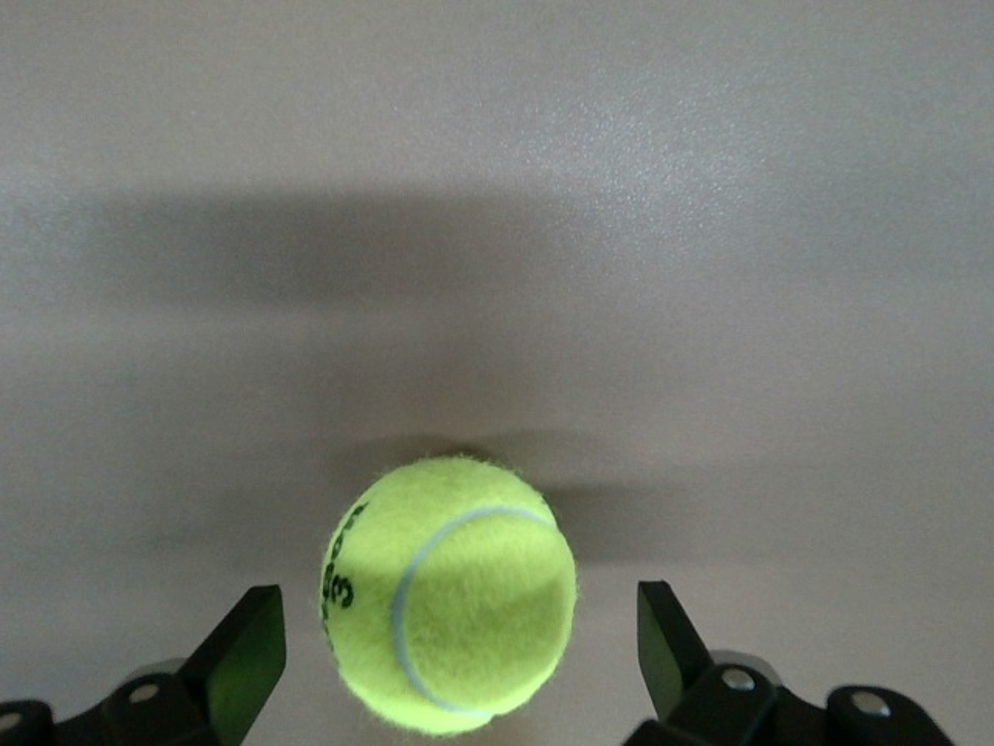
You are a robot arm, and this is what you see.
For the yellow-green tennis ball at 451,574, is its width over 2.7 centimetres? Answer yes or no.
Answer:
yes
